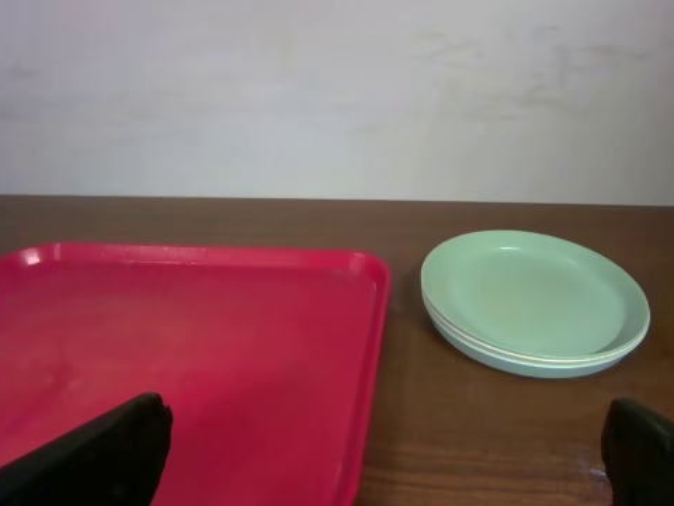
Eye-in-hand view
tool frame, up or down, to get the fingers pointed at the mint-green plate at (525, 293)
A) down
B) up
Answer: A
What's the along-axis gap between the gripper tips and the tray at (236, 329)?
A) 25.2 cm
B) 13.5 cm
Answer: A
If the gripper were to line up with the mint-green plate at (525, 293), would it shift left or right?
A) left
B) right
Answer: B
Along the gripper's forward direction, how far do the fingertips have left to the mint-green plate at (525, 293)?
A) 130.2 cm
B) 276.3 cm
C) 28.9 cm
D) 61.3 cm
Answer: C
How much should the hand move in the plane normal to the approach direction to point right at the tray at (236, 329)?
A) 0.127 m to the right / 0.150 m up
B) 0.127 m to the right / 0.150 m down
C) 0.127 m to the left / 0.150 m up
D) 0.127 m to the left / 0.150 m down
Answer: D
